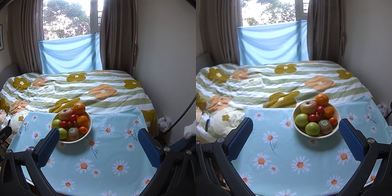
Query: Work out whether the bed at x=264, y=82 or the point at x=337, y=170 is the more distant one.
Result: The bed at x=264, y=82 is further.
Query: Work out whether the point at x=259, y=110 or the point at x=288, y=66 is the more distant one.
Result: The point at x=288, y=66 is further.
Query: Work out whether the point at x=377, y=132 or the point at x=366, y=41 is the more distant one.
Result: The point at x=366, y=41 is further.
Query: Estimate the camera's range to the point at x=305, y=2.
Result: About 103.0 cm.
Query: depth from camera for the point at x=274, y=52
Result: Looks like 147.6 cm.
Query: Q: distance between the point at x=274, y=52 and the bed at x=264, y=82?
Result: That's roughly 74.1 cm.
